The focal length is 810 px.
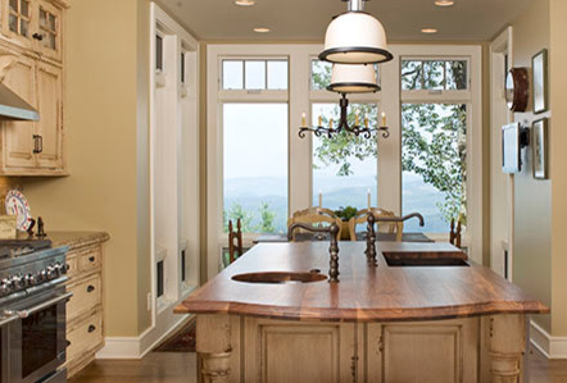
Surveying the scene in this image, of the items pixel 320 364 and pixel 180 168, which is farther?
pixel 180 168

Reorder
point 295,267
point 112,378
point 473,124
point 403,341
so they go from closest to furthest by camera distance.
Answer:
point 403,341
point 295,267
point 112,378
point 473,124

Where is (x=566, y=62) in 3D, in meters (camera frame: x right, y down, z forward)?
(2.02, -0.93, 5.66)

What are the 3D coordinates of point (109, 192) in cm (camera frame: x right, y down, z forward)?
(-123, 1, 592)

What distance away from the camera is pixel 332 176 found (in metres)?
8.30

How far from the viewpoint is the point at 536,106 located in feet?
19.8

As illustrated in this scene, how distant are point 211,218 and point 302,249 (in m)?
3.88

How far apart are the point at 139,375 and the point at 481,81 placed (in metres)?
4.63

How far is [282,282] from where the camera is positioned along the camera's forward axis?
3348 mm

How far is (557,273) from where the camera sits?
5.63 m

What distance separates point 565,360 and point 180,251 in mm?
3744

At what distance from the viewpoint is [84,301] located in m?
5.50

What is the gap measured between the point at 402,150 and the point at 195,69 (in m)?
2.22

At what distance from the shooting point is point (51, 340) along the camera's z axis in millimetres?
4576

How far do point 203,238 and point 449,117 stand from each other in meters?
2.83

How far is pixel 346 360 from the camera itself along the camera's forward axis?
2832mm

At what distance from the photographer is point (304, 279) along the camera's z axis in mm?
3420

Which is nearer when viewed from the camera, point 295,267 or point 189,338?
point 295,267

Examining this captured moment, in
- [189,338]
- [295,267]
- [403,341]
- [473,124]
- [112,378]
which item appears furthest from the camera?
[473,124]

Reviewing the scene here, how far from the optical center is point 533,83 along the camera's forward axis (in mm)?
6181

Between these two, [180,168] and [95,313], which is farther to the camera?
[180,168]

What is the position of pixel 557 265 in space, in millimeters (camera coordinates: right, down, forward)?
(1967, 532, 5623)

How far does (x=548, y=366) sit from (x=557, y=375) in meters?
0.27
